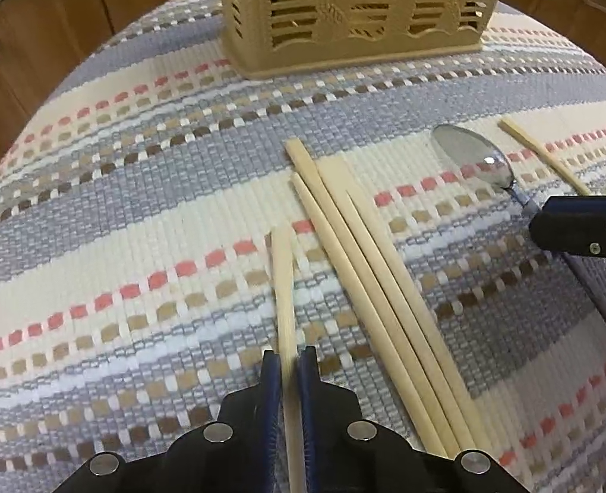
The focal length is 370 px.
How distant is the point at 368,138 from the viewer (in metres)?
0.176

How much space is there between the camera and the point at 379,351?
0.429ft

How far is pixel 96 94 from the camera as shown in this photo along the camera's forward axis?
0.188 metres

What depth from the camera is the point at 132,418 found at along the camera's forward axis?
0.380 ft

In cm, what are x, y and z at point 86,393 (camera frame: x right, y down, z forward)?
(-8.6, 5.7, 11.8)

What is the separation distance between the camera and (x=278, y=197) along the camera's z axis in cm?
15.9

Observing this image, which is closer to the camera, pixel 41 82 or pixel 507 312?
pixel 507 312

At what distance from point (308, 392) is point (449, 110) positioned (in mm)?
175

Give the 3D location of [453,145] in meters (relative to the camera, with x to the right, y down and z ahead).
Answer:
(0.080, -0.054, 0.178)

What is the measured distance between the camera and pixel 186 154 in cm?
16.8

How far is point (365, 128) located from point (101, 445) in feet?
0.618

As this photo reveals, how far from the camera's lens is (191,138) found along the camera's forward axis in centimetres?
17.2

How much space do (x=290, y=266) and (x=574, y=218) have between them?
125 mm

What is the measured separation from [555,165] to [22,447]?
0.312 metres

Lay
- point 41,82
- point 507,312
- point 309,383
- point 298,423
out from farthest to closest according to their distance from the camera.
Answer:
1. point 41,82
2. point 507,312
3. point 298,423
4. point 309,383

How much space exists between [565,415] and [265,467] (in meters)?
0.142

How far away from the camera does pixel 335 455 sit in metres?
0.067

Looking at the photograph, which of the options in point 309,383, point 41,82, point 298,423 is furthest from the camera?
point 41,82

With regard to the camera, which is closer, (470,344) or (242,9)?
(470,344)

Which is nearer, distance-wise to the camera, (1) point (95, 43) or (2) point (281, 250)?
(2) point (281, 250)

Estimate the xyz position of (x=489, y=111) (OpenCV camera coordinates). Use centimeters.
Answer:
(11.5, -8.5, 19.4)

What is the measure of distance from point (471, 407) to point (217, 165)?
0.152 m

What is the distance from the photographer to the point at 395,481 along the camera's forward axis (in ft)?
0.185
